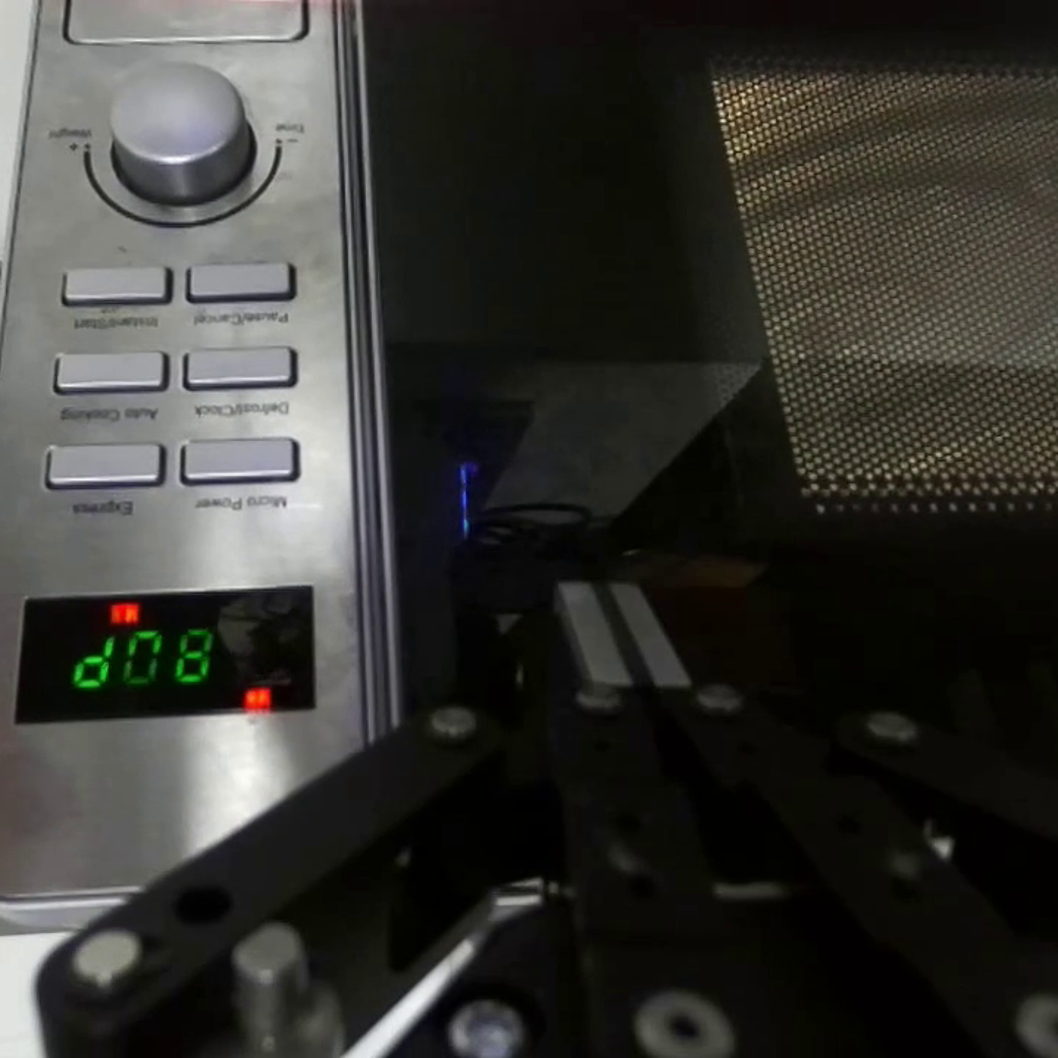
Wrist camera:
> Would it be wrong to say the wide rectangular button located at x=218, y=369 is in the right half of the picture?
Yes.
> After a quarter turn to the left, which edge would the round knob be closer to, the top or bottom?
Bottom.
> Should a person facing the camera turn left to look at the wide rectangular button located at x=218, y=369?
No.
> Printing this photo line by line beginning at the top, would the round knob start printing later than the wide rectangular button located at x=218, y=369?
No.
